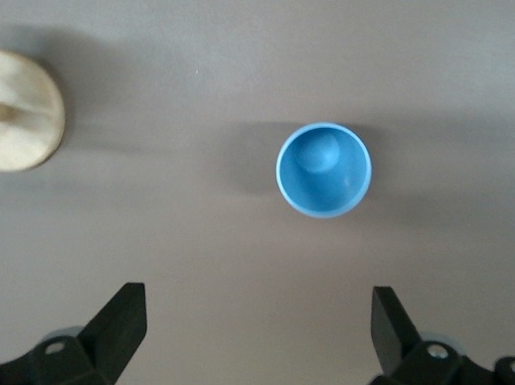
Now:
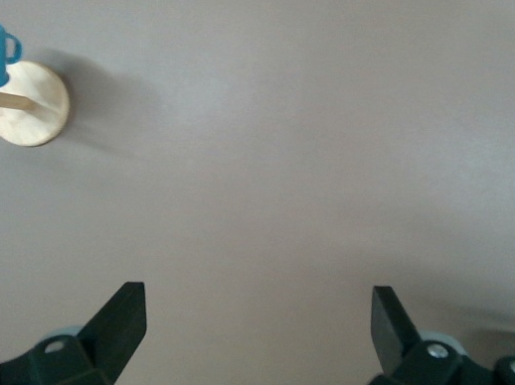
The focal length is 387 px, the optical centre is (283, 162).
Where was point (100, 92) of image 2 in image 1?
[101, 72]
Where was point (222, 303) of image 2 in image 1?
[331, 314]
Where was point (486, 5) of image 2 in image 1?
out of view
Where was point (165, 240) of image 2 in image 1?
[240, 252]
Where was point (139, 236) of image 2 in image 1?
[205, 254]
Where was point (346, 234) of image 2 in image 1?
[483, 194]
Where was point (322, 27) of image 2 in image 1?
out of view
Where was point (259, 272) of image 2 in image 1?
[374, 266]
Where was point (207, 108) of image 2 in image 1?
[258, 62]
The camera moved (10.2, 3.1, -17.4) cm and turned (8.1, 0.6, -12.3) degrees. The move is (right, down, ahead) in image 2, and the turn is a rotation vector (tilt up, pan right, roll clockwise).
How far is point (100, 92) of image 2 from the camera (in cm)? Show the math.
Match in image 1: (101, 72)
Lens distortion: small
With the camera's turn undone = (101, 72) rotated by (-8.1, -0.6, 12.3) degrees = (118, 92)
Parallax in x = 118 - 100 = 18 px
Pixels from centre = 118 - 283 = -165 px
Depth = (focal length × move right - pixels from centre × move ahead) / parallax = (387 × 10.2 - (-165) × (-17.4)) / 18 = (3947.4 - 2871) / 18 = 1076.4 / 18 = 59.8 cm
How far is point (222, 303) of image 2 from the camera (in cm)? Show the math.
Match in image 1: (331, 314)
Lens distortion: small
With the camera's turn undone = (331, 314) rotated by (-8.1, -0.6, 12.3) degrees = (288, 388)
Parallax in y = 388 - 303 = 85 px
Pixels from centre = 388 - 162 = 226 px
Depth = (focal length × move down - pixels from centre × move ahead) / parallax = (387 × 3.1 - 226 × (-17.4)) / 85 = (1199.7 - (-3932.4)) / 85 = 5132.1 / 85 = 60.4 cm
